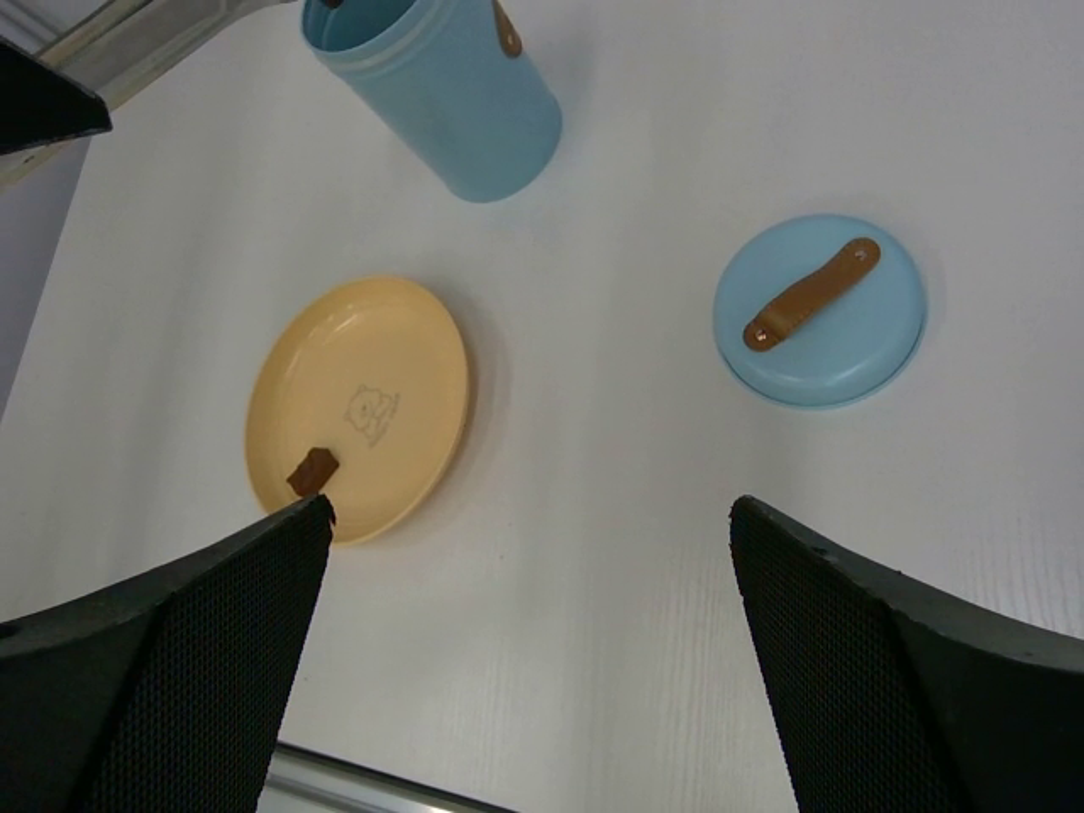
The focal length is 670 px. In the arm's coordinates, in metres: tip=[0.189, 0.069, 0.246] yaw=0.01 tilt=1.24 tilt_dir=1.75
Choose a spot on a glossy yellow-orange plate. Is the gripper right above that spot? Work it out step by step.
Glossy yellow-orange plate: pixel (363, 380)
Going straight down, the gripper lands at: (721, 579)
Gap right in the image ≈ -0.249 m
Gap up in the image ≈ 0.153 m
Image right, in the arm's axes = (cos(yaw), sin(yaw)) = (cos(0.01), sin(0.01)) = (1.000, 0.010)
Image up, in the arm's axes = (-sin(yaw), cos(yaw)) = (-0.010, 1.000)
Move = gap right × image right + gap up × image up = -0.249 × (1.000, 0.010) + 0.153 × (-0.010, 1.000) = (-0.251, 0.151) m
Goal = tip + move = (0.189, 0.069) + (-0.251, 0.151) = (-0.062, 0.220) m
Length of the move = √((-0.251)² + 0.151²) = 0.293 m
Lined up (within 0.02 m)? 0.293 ≥ 0.02, so no
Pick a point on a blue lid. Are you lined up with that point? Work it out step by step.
Blue lid: pixel (864, 337)
Going straight down, the gripper lands at: (721, 579)
Gap right in the image ≈ 0.086 m
Gap up in the image ≈ 0.115 m
Image right, in the arm's axes = (cos(yaw), sin(yaw)) = (cos(0.01), sin(0.01)) = (1.000, 0.010)
Image up, in the arm's axes = (-sin(yaw), cos(yaw)) = (-0.010, 1.000)
Move = gap right × image right + gap up × image up = 0.086 × (1.000, 0.010) + 0.115 × (-0.010, 1.000) = (0.085, 0.116) m
Goal = tip + move = (0.189, 0.069) + (0.085, 0.116) = (0.274, 0.185) m
Length of the move = √(0.085² + 0.116²) = 0.144 m
Lined up (within 0.02 m)? 0.144 ≥ 0.02, so no
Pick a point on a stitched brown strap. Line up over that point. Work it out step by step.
Stitched brown strap: pixel (815, 292)
Going straight down, the gripper lands at: (721, 579)
Gap right in the image ≈ 0.066 m
Gap up in the image ≈ 0.138 m
Image right, in the arm's axes = (cos(yaw), sin(yaw)) = (cos(0.01), sin(0.01)) = (1.000, 0.010)
Image up, in the arm's axes = (-sin(yaw), cos(yaw)) = (-0.010, 1.000)
Move = gap right × image right + gap up × image up = 0.066 × (1.000, 0.010) + 0.138 × (-0.010, 1.000) = (0.065, 0.139) m
Goal = tip + move = (0.189, 0.069) + (0.065, 0.139) = (0.254, 0.208) m
Length of the move = √(0.065² + 0.139²) = 0.153 m
Lined up to begin with (within 0.02 m)? 0.153 ≥ 0.02, so no
